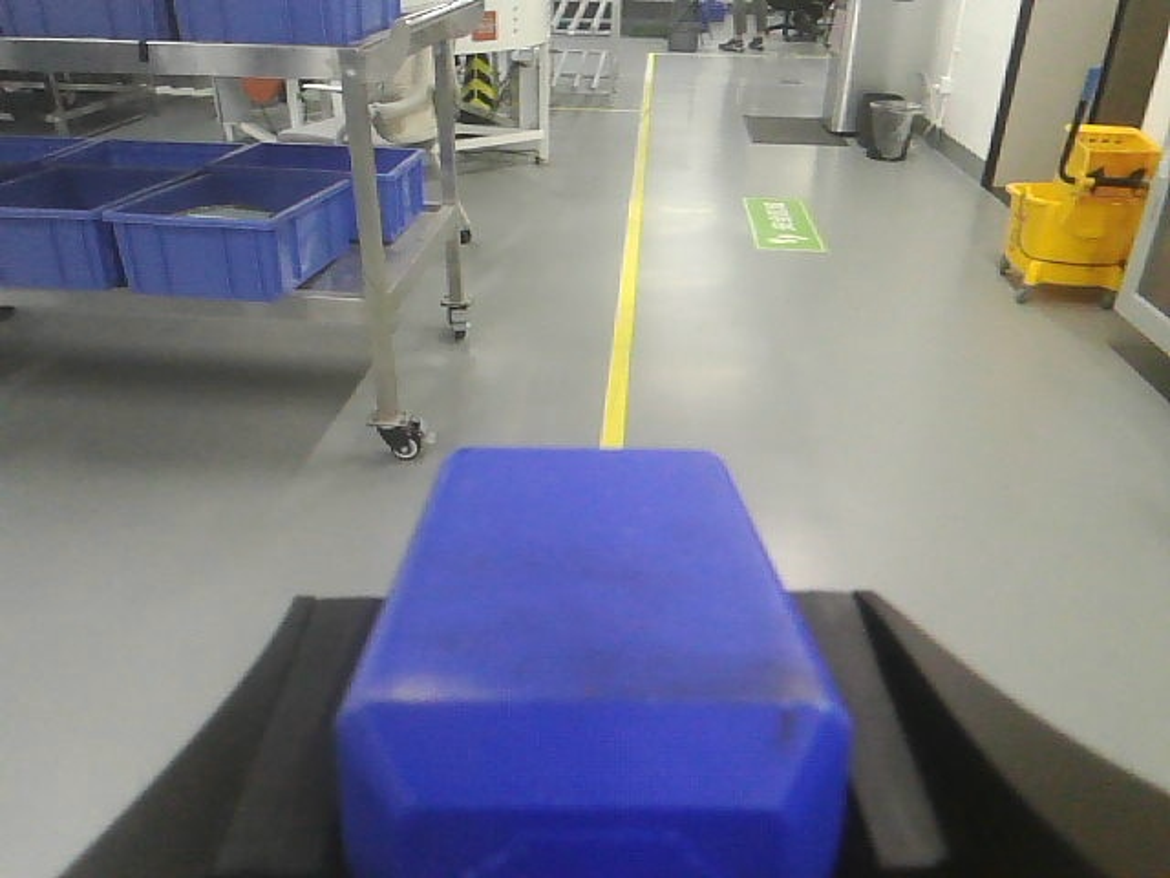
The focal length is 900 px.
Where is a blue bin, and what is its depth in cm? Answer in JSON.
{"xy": [591, 690], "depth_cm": 7.4}
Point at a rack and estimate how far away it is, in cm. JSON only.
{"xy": [372, 278], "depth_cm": 177.8}
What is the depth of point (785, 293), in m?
3.13
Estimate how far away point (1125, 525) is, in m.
1.91
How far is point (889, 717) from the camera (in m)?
0.09
